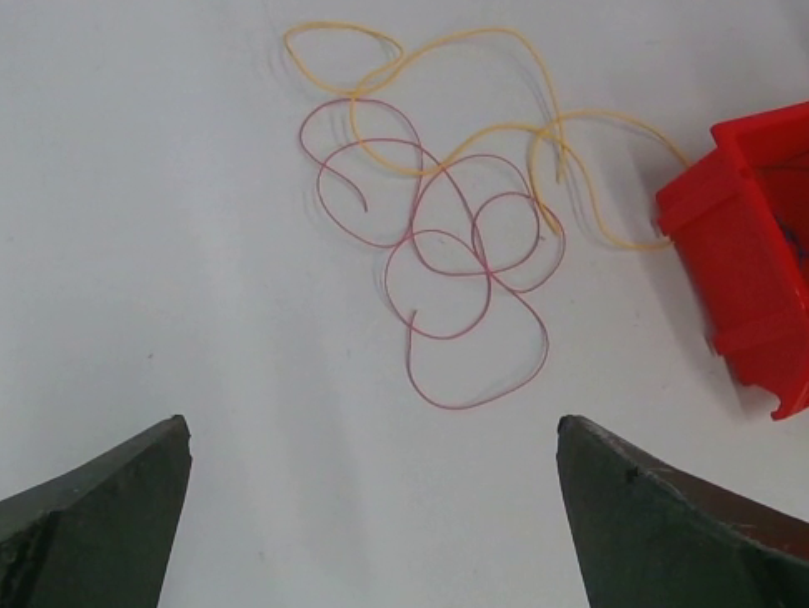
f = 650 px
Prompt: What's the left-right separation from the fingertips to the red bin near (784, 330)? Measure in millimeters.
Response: right 242 millimeters

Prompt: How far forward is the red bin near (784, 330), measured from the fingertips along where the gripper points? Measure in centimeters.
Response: 17.1 centimeters

